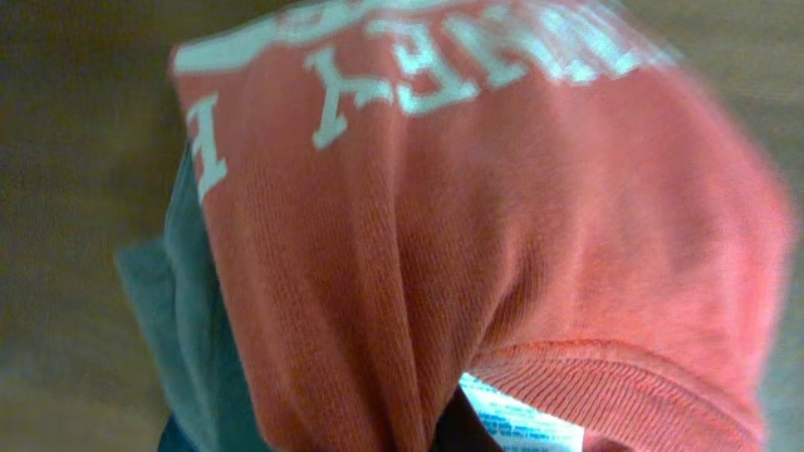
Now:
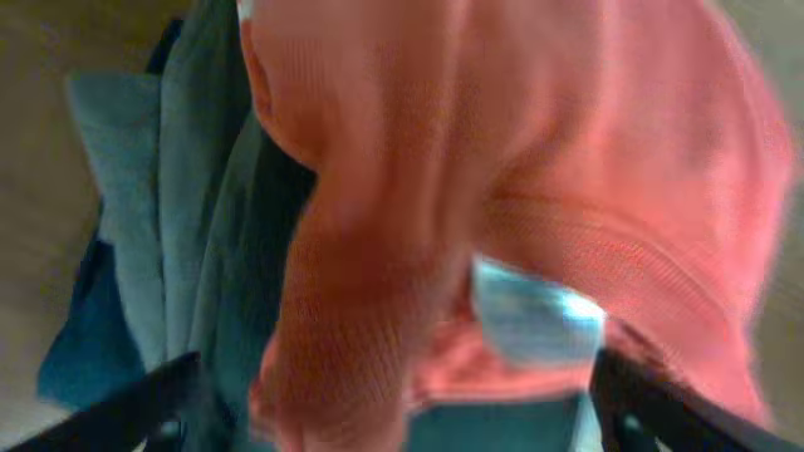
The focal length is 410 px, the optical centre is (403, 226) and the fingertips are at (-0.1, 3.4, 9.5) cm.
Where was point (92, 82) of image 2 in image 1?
[131, 249]
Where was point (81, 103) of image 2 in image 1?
[124, 270]
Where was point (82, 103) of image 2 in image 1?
[125, 270]
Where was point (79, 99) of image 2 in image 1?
[123, 268]
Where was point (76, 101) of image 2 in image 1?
[121, 270]
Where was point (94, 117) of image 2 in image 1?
[133, 280]
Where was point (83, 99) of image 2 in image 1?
[125, 267]
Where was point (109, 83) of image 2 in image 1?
[138, 250]
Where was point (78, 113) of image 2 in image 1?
[124, 279]
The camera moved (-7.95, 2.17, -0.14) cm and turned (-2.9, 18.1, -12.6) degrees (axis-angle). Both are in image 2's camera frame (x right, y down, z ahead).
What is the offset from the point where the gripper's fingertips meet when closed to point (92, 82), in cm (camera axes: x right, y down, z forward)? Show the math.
In image 1: (131, 249)
Lens distortion: small
With the camera's turn undone = (131, 249) rotated by (2.9, -18.1, 12.6) degrees = (-111, 134)
Parallax in x = -111 - 92 = -203 px
Pixels from centre = -111 - 403 = -514 px
Depth = (focal length * move right - pixels from centre * move ahead) / parallax = (410 * (-7.95) - (-514) * (-0.14)) / (-203) = (-3259.5 - 71.96) / (-203) = -3331.46 / (-203) = 16.4 cm
Right of the camera ~ -12.6 cm
Down from the camera ~ -5.9 cm
From the fingertips = (right, down, depth) - fingertips = (-12.6, -5.9, 16.4) - (-0.1, 3.4, 9.5) = (-12.5, -9.3, 6.9) cm
Between the fingers? no
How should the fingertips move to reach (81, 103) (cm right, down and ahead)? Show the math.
In image 1: (124, 270)
Lens distortion: small
With the camera's turn undone = (124, 270) rotated by (2.9, -18.1, 12.6) degrees = (-129, 160)
Parallax in x = -129 - 81 = -210 px
Pixels from centre = -129 - 403 = -532 px
Depth = (focal length * move right - pixels from centre * move ahead) / parallax = (410 * (-7.95) - (-532) * (-0.14)) / (-210) = (-3259.5 - 74.48) / (-210) = -3333.98 / (-210) = 15.9 cm
Right of the camera ~ -12.7 cm
Down from the camera ~ -4.9 cm
From the fingertips = (right, down, depth) - fingertips = (-12.7, -4.9, 15.9) - (-0.1, 3.4, 9.5) = (-12.6, -8.3, 6.4) cm
Between the fingers? no
